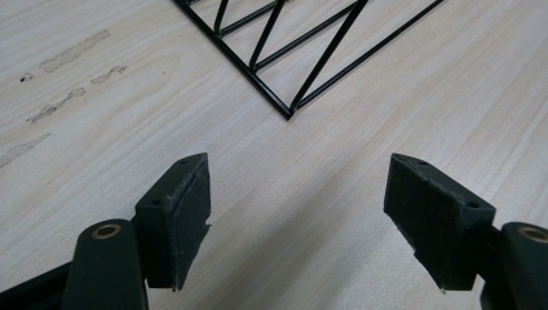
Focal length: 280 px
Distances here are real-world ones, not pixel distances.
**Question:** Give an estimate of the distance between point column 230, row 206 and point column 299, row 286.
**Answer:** The distance is about 1.9 inches.

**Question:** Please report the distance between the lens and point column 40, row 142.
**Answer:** 5.3 inches or so.

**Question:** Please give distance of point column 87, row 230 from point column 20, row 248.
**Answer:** Somewhere around 3.4 inches.

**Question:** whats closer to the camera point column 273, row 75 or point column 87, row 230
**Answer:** It looks like point column 87, row 230 is nearer.

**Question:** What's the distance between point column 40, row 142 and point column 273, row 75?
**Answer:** That's roughly 4.8 inches.

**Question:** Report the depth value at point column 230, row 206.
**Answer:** About 5.2 inches.

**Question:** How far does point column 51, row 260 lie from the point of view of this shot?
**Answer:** It's 4.6 inches away.

